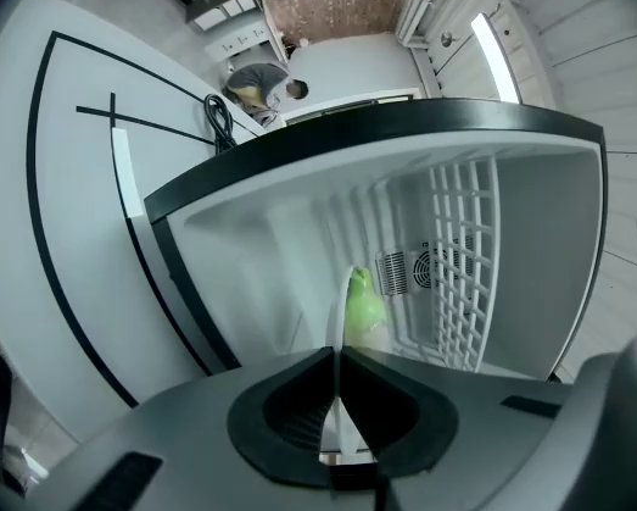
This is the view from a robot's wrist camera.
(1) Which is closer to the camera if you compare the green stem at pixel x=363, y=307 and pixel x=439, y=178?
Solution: The green stem at pixel x=363, y=307
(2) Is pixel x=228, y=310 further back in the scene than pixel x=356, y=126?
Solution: Yep
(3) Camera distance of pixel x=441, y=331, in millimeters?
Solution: 304 mm
